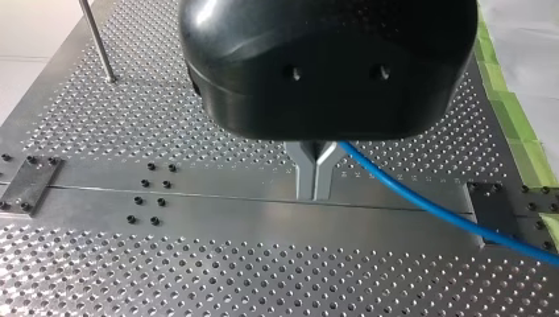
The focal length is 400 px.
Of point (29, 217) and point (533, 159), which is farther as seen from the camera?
point (533, 159)

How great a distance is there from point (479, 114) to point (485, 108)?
2.2cm

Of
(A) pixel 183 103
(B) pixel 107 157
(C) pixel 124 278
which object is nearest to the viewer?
(C) pixel 124 278

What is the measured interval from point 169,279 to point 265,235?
125mm

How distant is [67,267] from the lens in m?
0.474

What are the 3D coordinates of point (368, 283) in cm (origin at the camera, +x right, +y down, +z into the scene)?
(9.9, 13.1, 46.9)

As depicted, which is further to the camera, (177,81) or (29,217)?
(177,81)

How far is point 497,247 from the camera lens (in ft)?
1.650

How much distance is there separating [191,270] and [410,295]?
0.256 m

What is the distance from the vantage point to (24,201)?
52.8cm

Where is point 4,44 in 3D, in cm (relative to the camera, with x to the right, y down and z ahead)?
(-124.3, -56.3, 177.7)

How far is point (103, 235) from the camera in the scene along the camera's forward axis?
503mm

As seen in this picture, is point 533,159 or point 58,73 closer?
point 533,159

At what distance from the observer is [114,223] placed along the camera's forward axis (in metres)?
0.514

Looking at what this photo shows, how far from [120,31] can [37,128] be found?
28.7 cm

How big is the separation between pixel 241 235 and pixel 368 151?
235mm

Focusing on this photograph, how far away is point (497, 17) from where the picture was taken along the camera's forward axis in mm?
873

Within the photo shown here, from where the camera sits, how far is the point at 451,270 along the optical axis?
482mm

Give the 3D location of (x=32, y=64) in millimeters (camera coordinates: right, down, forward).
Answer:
(-1141, -485, 1820)

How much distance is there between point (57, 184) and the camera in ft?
1.815

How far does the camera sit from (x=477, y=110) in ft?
2.199

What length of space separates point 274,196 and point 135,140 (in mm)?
236

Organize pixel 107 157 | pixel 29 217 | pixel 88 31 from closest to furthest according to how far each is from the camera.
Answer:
1. pixel 29 217
2. pixel 107 157
3. pixel 88 31
